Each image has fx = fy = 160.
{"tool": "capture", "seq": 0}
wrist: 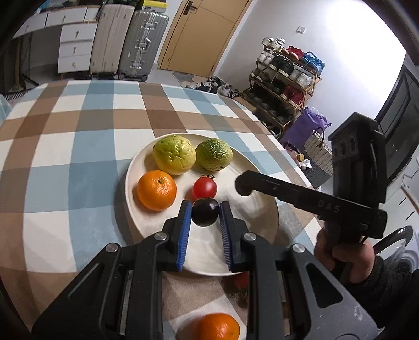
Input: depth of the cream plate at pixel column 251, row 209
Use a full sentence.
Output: The distance between the lens and the cream plate at pixel column 251, row 209 is 224 millimetres.
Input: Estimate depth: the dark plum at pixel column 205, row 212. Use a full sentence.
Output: The distance between the lens and the dark plum at pixel column 205, row 212 is 124 millimetres.
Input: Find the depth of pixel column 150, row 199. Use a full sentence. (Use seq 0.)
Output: Pixel column 150, row 199 appears at a camera distance of 148 millimetres.
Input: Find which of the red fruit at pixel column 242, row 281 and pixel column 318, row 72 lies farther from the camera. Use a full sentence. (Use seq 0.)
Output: Measured from the camera, the farther of the red fruit at pixel column 242, row 281 and pixel column 318, row 72 is pixel column 318, row 72.
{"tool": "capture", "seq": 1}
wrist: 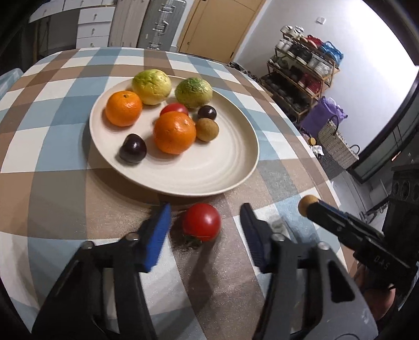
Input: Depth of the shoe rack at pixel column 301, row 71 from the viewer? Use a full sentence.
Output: Judging by eye, the shoe rack at pixel column 301, row 71 is 1217 millimetres from the camera.
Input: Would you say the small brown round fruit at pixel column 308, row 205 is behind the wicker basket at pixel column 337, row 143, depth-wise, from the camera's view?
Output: no
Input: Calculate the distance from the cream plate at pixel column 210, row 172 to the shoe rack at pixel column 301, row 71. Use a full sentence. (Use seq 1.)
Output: Measured point to point, the cream plate at pixel column 210, row 172 and the shoe rack at pixel column 301, row 71 are 1710 millimetres apart.
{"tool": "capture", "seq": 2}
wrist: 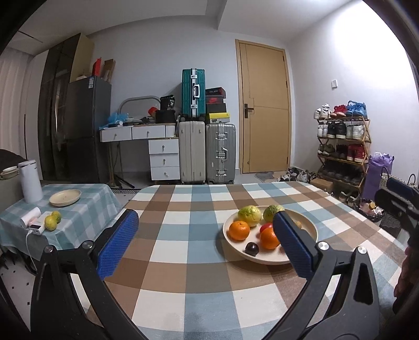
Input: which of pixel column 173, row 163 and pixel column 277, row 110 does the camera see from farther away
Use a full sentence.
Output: Of the two, pixel column 173, row 163 and pixel column 277, row 110, the farther is pixel column 277, row 110.
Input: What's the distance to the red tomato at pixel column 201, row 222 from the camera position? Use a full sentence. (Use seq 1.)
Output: The depth of the red tomato at pixel column 201, row 222 is 113 millimetres.
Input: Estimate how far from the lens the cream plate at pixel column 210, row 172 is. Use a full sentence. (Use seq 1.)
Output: The distance between the lens and the cream plate at pixel column 210, row 172 is 173 millimetres.
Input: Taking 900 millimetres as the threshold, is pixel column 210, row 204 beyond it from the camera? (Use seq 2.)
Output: no
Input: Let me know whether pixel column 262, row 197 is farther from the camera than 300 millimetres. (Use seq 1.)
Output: no
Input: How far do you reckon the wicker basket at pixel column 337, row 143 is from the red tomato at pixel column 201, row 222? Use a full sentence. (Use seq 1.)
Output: The real-world distance between the wicker basket at pixel column 337, row 143 and the red tomato at pixel column 201, row 222 is approximately 1098 millimetres.
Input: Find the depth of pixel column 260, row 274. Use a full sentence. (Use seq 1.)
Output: The scene depth at pixel column 260, row 274 is 124 millimetres.
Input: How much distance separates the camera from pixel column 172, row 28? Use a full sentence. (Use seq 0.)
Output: The camera is separated from pixel column 172, row 28 by 1571 millimetres.
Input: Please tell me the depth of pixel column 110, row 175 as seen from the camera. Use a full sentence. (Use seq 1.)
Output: The distance between the camera and pixel column 110, row 175 comes out to 131 millimetres.
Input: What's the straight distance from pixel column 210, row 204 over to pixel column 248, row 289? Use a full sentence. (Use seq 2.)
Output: The 3D distance between pixel column 210, row 204 and pixel column 248, row 289 comes to 315 millimetres.
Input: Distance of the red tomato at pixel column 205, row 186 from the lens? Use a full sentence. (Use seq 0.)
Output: In camera coordinates, the red tomato at pixel column 205, row 186 has a depth of 189 millimetres.
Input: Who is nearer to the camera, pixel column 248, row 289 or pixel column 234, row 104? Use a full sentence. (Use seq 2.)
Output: Of pixel column 234, row 104 and pixel column 248, row 289, the one nearer the lens is pixel column 248, row 289.
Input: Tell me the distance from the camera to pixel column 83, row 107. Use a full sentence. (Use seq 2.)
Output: The distance from the camera to pixel column 83, row 107 is 1458 millimetres.
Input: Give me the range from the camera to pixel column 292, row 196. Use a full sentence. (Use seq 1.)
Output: The depth of pixel column 292, row 196 is 209 millimetres.
